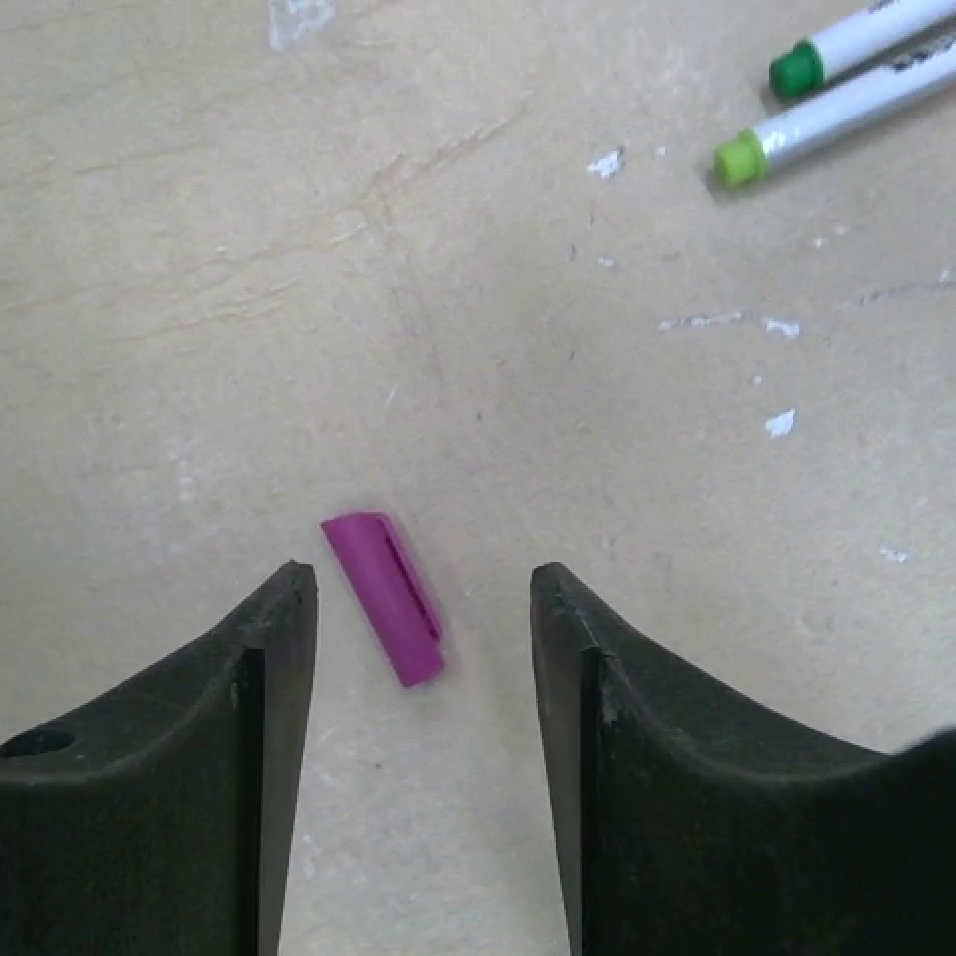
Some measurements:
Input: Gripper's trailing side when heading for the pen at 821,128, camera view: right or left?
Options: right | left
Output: left
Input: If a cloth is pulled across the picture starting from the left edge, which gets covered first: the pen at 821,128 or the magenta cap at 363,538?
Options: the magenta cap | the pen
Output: the magenta cap
